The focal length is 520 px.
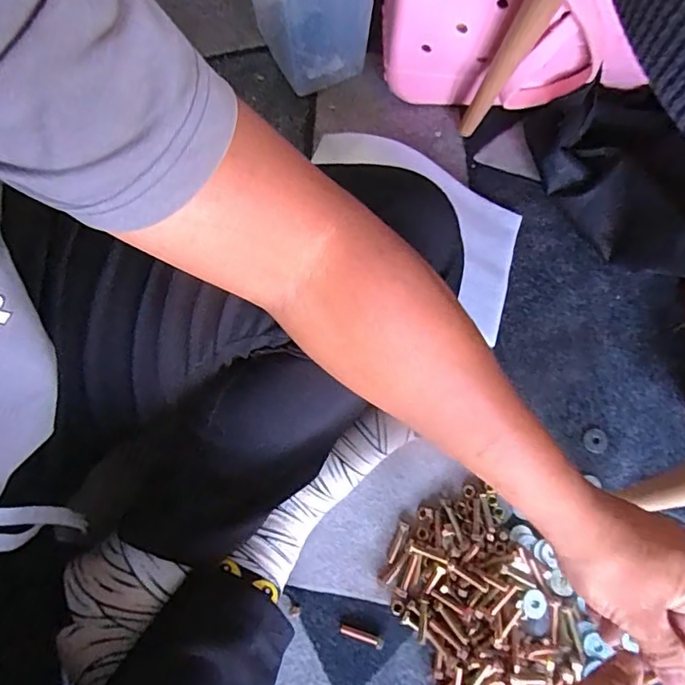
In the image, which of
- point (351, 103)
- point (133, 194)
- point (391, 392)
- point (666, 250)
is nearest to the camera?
point (133, 194)

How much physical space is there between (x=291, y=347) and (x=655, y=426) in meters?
0.422

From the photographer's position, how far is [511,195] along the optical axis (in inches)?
25.09

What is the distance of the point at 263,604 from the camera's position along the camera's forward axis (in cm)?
41.5

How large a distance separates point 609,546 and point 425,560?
22.0 centimetres

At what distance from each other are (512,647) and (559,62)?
61.0cm

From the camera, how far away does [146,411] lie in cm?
42.3

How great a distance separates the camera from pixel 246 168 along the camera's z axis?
0.784ft

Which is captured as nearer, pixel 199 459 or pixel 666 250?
pixel 199 459

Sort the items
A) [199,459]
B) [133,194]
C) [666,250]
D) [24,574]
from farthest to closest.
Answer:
1. [666,250]
2. [24,574]
3. [199,459]
4. [133,194]

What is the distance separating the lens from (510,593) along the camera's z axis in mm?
486

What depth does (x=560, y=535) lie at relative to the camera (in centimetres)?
33.5

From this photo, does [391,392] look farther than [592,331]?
No

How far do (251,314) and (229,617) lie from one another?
237mm

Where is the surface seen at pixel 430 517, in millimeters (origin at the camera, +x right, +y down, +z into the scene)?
(88, 175, 524)

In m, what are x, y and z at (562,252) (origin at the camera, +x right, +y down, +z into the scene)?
(0.258, -0.106, 0.615)

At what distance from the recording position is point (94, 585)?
1.434 feet

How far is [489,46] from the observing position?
22.75 inches

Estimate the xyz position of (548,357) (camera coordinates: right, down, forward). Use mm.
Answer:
(230, 17, 585)

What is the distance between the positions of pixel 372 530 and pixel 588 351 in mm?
308

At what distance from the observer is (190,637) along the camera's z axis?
0.396m

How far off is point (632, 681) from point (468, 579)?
173mm

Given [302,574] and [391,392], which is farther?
[302,574]
